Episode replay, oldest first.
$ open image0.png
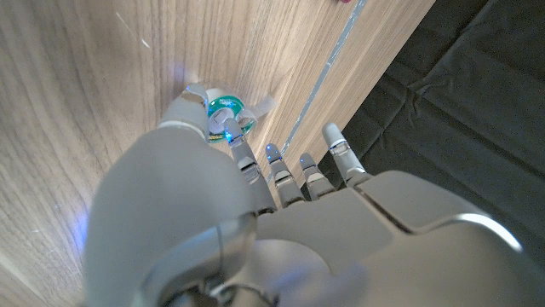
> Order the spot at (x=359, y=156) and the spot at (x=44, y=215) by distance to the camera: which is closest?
the spot at (x=44, y=215)
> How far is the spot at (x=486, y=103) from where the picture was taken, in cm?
37.4 centimetres
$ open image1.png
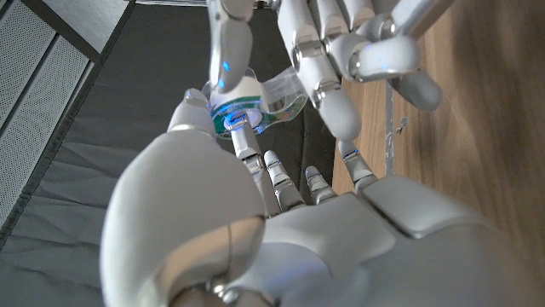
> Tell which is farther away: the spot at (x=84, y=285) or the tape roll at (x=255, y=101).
the spot at (x=84, y=285)
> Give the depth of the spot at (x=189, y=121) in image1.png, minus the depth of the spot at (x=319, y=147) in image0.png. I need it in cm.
-44.8 centimetres
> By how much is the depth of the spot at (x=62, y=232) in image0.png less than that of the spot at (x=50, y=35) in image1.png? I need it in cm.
82.9 centimetres
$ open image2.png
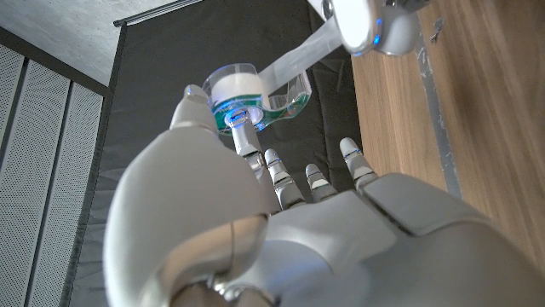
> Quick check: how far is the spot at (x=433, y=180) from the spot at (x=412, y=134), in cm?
6.5 centimetres
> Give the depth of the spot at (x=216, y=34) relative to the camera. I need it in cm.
69.3 centimetres
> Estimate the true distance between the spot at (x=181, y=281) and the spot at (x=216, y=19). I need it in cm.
86.2 centimetres
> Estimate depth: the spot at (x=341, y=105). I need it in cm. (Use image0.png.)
42.5 centimetres
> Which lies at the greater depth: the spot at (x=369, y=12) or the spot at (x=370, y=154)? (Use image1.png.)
the spot at (x=370, y=154)
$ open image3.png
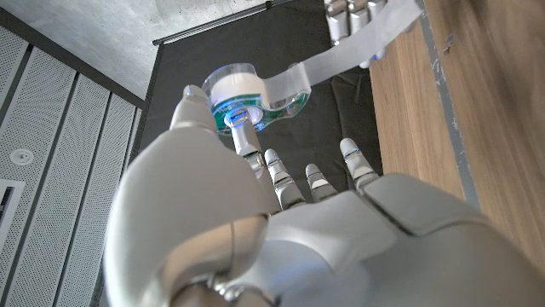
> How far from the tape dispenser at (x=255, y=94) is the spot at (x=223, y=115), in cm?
2.6 centimetres
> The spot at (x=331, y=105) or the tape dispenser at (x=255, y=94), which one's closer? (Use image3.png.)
the tape dispenser at (x=255, y=94)
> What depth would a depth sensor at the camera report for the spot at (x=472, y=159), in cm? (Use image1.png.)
14.8 centimetres
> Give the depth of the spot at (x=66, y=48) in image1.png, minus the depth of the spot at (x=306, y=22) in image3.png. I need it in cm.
36.3 centimetres
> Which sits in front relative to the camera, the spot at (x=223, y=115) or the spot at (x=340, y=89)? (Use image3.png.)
the spot at (x=223, y=115)
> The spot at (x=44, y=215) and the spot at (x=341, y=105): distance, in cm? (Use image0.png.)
46.9 centimetres
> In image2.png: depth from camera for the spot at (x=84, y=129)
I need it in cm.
115.4 centimetres
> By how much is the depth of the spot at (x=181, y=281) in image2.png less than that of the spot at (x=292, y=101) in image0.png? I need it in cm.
25.3 centimetres
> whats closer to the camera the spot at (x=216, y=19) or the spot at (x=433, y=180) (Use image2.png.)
the spot at (x=433, y=180)
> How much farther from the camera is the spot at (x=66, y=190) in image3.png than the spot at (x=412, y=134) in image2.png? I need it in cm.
77.0 centimetres
